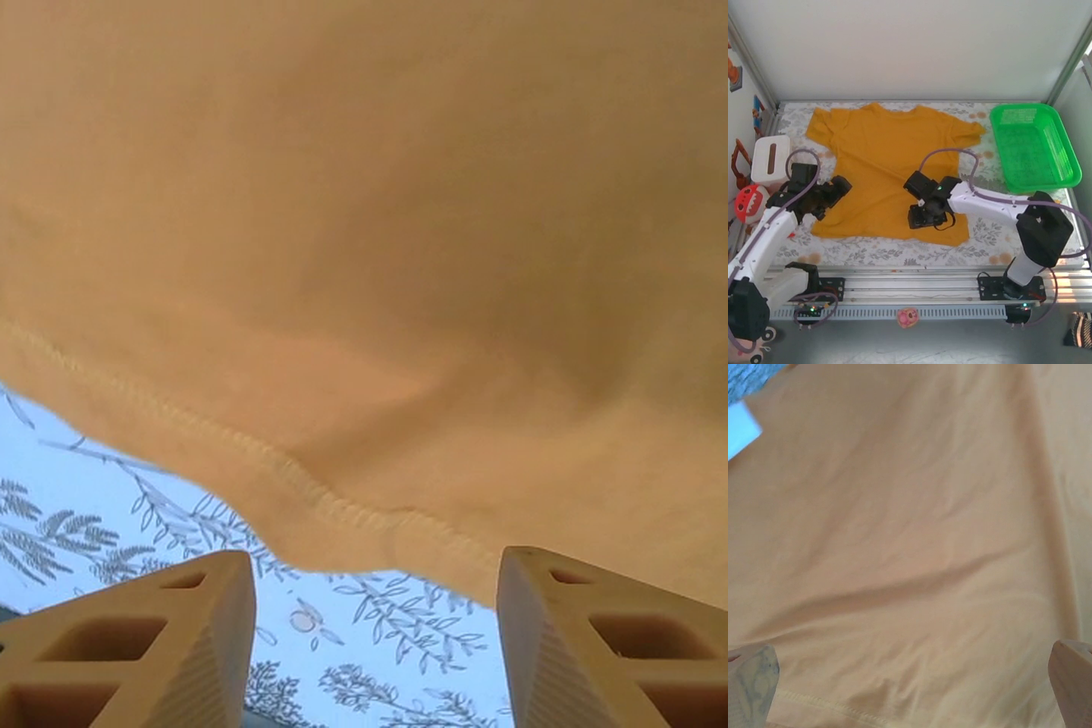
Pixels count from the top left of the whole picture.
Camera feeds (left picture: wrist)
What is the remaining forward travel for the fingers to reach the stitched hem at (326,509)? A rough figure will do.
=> around 0.06 m
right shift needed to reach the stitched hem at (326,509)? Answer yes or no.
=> no
